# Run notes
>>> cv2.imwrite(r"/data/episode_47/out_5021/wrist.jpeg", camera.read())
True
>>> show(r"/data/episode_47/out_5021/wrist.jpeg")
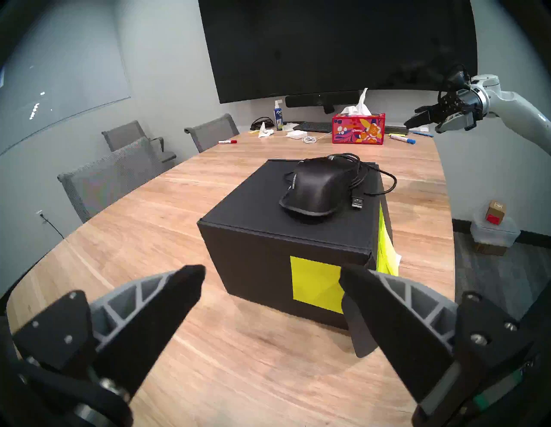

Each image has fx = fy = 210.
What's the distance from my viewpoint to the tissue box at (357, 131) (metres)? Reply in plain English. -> About 0.89m.
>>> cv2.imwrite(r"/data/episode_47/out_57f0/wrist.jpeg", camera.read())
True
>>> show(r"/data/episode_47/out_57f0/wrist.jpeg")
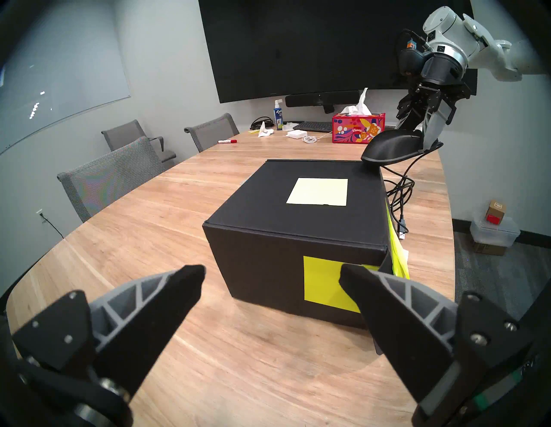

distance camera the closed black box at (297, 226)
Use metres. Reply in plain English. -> Depth: 0.23m.
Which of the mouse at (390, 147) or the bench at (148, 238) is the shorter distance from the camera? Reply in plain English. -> The mouse is in front.
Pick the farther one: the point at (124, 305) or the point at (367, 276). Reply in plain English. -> the point at (367, 276)
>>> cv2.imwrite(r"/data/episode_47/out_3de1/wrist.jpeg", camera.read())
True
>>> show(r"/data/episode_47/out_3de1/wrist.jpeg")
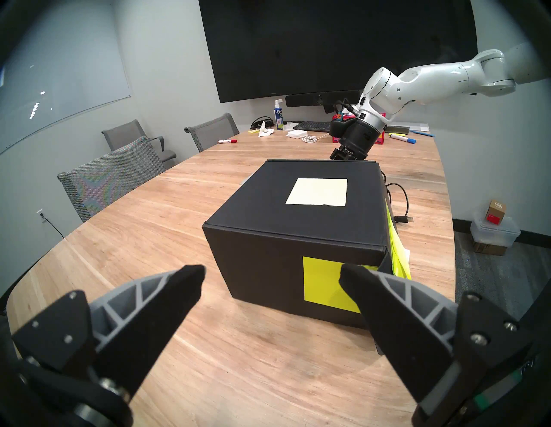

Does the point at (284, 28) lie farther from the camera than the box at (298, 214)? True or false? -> true
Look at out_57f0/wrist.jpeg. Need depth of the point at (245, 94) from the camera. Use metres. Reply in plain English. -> Maybe 1.44m.
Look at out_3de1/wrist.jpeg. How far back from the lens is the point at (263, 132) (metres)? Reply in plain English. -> Estimated at 1.30m.
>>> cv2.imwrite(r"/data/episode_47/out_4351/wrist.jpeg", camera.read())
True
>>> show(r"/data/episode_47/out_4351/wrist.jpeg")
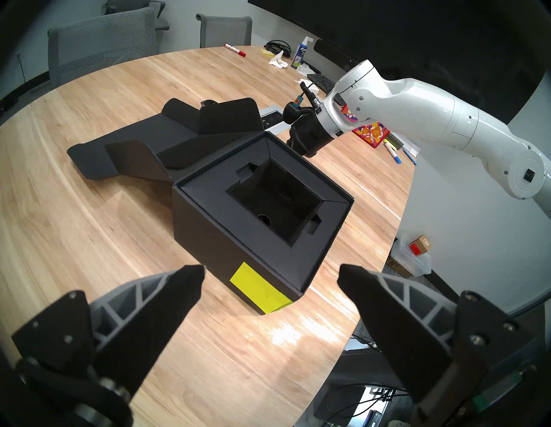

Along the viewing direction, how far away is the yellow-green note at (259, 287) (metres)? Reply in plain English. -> Maybe 0.28m.
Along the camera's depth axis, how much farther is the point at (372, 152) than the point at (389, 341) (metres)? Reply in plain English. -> The point at (372, 152) is farther by 0.82m.
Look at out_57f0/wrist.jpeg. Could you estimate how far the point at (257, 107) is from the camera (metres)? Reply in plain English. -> Approximately 1.59m.
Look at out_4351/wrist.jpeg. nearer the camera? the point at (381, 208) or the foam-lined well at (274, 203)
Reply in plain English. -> I'd say the foam-lined well at (274, 203).
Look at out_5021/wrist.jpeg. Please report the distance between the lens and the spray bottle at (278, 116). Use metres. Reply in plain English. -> Somewhere near 1.33m.
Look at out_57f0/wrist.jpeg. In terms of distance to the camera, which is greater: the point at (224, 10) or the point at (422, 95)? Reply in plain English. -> The point at (224, 10) is more distant.
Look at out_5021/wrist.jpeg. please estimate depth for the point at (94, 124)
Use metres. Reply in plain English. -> The depth is 1.88m.
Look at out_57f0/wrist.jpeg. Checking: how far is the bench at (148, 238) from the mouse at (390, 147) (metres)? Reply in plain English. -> Around 0.57m, point to point.
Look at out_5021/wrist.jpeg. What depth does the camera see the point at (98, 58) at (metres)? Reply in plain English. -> 1.69m, roughly.
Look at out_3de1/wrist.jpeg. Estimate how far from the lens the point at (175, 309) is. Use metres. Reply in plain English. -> Estimated at 0.08m.
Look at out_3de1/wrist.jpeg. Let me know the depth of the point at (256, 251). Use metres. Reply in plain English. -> Around 0.25m.
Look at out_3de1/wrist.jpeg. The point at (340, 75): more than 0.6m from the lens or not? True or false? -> true
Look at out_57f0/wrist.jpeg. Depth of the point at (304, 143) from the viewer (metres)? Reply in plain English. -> I'd estimate 1.03m.
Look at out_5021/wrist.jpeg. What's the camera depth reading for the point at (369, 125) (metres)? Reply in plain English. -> Estimated at 0.86m.
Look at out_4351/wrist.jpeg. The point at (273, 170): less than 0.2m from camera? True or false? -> false
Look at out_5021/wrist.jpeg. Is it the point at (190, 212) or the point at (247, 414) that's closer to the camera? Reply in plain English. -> The point at (247, 414), I think.
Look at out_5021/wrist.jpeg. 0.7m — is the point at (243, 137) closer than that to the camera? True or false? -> false
